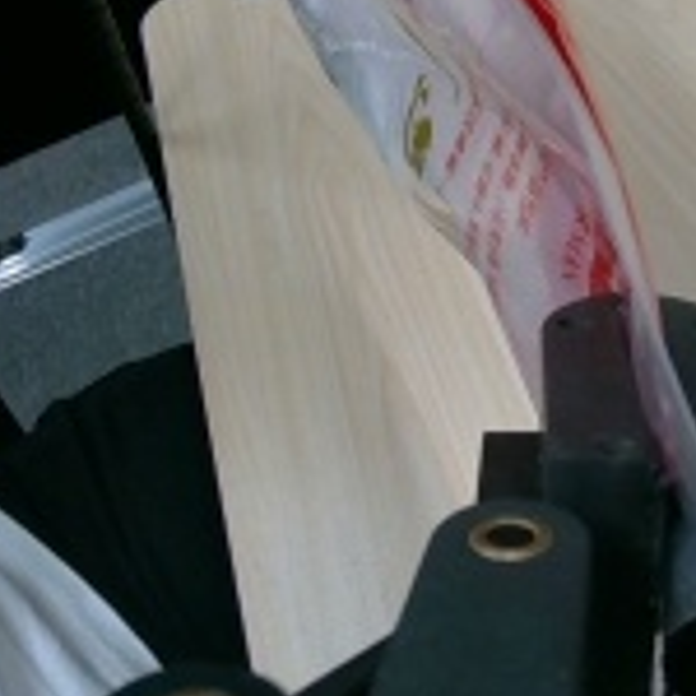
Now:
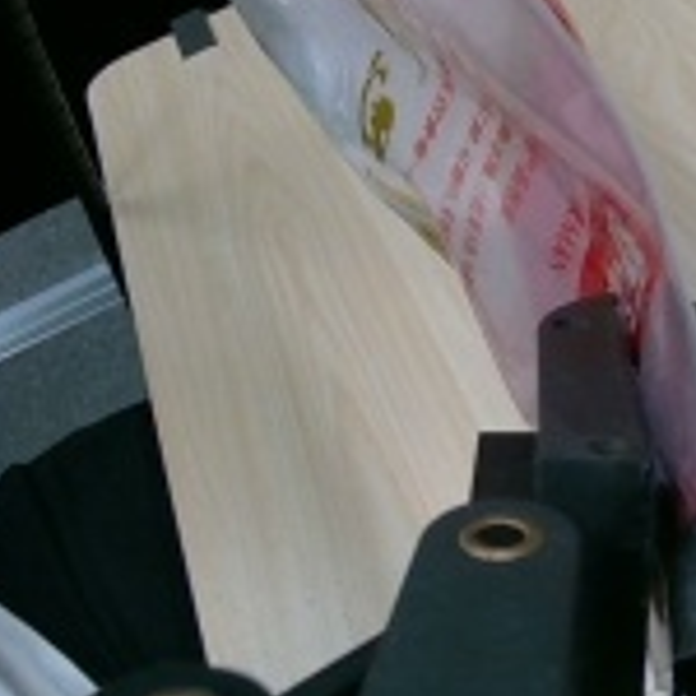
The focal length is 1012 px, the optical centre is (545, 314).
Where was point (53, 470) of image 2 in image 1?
[97, 409]
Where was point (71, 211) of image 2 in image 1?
[118, 127]
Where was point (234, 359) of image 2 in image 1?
[280, 319]
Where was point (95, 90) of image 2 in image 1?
[148, 22]
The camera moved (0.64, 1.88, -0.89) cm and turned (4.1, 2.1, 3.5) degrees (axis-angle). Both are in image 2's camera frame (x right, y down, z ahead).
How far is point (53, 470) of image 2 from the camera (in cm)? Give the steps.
Match in image 1: (97, 409)
Lens distortion: small
With the camera's turn undone = (97, 409) rotated by (-4.1, -2.1, -3.5) degrees = (56, 514)
Shift in y = 514 - 470 = 44 px
Pixels from centre = 514 - 314 = 200 px
Depth = (focal length · move down - pixels from centre · move ahead) / shift = (1012 · 1.88 - 200 · (-0.89)) / 44 = (1902.56 - (-178)) / 44 = 2080.56 / 44 = 47.3 cm
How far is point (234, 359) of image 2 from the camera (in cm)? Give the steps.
Match in image 1: (280, 319)
Lens distortion: small
With the camera's turn undone = (280, 319) rotated by (-4.1, -2.1, -3.5) degrees = (242, 410)
Shift in y = 410 - 359 = 51 px
Pixels from centre = 410 - 314 = 96 px
Depth = (focal length · move down - pixels from centre · move ahead) / shift = (1012 · 1.88 - 96 · (-0.89)) / 51 = (1902.56 - (-85.44)) / 51 = 1988 / 51 = 39.0 cm
